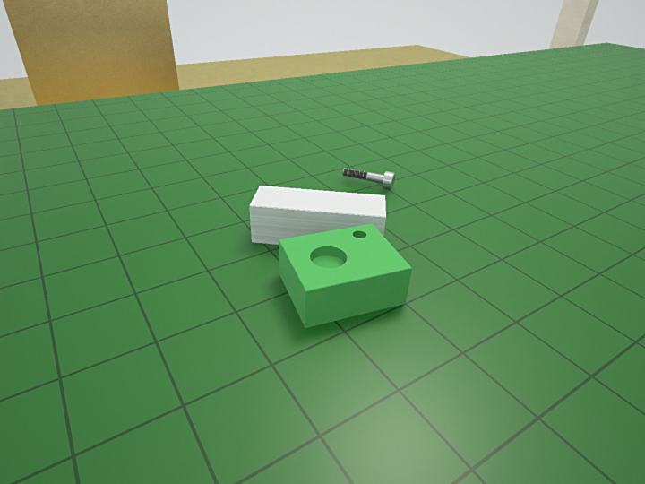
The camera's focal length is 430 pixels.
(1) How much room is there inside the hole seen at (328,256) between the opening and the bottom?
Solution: about 9 millimeters
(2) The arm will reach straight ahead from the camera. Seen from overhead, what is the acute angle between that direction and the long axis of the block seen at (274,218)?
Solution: about 86 degrees
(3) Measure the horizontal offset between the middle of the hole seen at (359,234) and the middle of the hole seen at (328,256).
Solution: about 40 millimeters
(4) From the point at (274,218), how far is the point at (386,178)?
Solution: about 160 millimeters
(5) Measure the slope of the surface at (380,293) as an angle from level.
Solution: about 90 degrees
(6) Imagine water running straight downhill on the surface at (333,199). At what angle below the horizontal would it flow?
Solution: about 0 degrees
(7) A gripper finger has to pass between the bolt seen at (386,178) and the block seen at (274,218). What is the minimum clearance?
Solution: about 83 millimeters
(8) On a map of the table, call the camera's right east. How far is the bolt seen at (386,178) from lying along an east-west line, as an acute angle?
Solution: about 22 degrees
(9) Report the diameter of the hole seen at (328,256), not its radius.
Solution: about 27 millimeters
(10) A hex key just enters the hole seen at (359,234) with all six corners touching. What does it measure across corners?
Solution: about 11 millimeters
